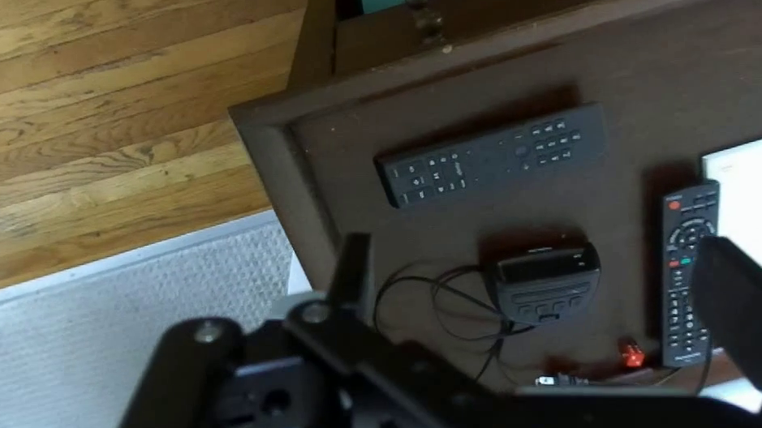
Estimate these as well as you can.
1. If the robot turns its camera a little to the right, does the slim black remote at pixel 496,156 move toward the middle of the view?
yes
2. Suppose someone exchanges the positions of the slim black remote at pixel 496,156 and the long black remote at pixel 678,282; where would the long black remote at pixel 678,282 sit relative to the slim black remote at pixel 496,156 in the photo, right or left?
left
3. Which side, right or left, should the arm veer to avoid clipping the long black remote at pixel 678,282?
left
